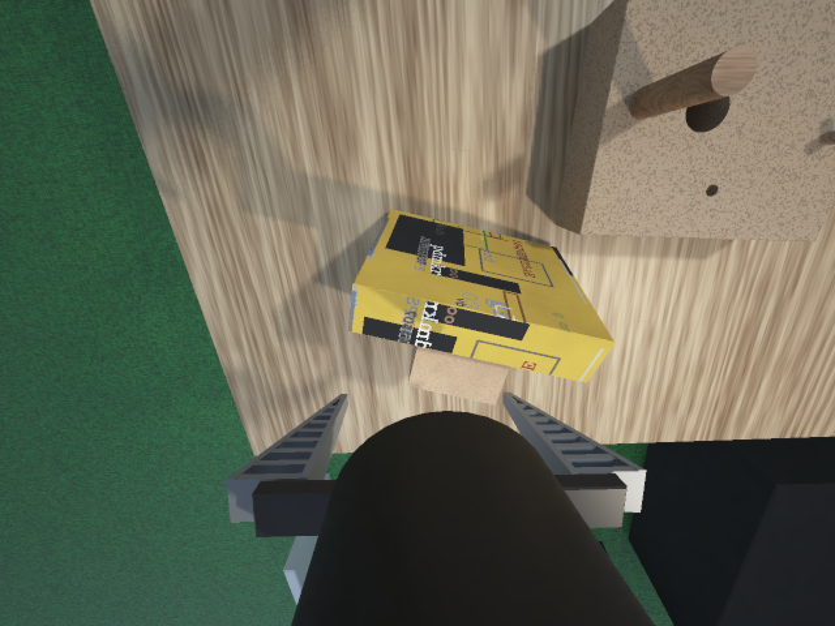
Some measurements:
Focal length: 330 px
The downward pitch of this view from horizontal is 67°.
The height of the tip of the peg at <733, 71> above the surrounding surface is 66 mm.
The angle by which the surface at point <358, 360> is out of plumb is 90°.
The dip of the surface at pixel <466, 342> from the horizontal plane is 12°.
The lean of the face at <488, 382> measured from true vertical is 90°.
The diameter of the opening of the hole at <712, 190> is 7 mm.
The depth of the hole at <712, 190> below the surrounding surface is 5 mm.
